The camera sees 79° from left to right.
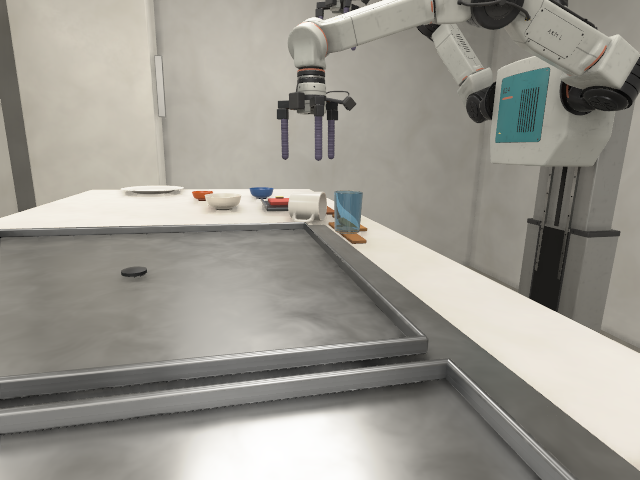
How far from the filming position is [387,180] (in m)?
3.481

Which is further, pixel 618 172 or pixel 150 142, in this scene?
pixel 150 142

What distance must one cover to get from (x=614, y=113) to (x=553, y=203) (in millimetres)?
322

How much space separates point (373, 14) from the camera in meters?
0.800

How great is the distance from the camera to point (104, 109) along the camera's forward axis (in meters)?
2.591

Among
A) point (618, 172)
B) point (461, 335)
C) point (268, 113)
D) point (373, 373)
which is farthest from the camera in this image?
point (268, 113)

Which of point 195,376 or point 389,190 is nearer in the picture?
point 195,376

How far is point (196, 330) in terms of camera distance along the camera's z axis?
0.408m

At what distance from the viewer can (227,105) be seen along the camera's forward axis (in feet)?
9.963

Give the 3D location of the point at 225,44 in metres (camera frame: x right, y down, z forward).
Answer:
(-0.717, -1.483, 2.937)

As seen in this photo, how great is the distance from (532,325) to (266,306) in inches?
12.64

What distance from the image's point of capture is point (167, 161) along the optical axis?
3.029 meters

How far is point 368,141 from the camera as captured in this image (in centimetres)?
336.0

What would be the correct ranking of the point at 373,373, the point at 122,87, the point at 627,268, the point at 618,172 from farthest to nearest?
1. the point at 122,87
2. the point at 627,268
3. the point at 618,172
4. the point at 373,373

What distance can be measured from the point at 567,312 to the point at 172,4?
3.105 metres

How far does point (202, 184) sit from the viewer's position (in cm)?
312.7

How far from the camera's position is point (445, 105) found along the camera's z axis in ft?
11.305

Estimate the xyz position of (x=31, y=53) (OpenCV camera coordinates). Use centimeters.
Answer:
(-181.1, -117.1, 243.1)

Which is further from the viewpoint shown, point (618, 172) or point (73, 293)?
point (618, 172)

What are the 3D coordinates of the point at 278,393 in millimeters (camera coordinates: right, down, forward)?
(-32, 117, 294)

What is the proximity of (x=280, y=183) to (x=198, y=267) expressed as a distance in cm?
270.0

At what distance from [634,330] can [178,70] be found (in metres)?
3.497

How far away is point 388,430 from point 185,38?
127.49 inches
